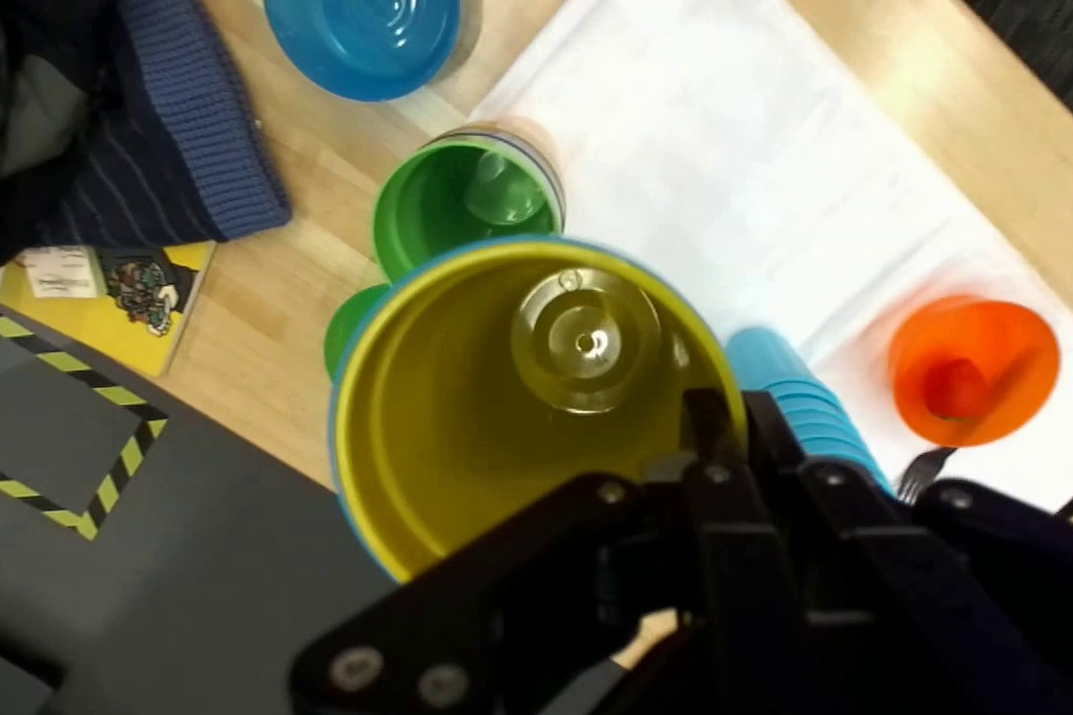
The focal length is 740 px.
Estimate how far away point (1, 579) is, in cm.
207.4
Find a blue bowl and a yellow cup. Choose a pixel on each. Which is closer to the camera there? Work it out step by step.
Blue bowl: pixel (369, 47), depth ≈ 50.7 cm
Yellow cup: pixel (454, 446), depth ≈ 21.5 cm
Comparison: 21.5 < 50.7
Answer: yellow cup
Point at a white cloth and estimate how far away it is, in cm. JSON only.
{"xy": [746, 178], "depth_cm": 53.8}
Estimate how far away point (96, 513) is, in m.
1.900
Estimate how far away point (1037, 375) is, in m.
0.560
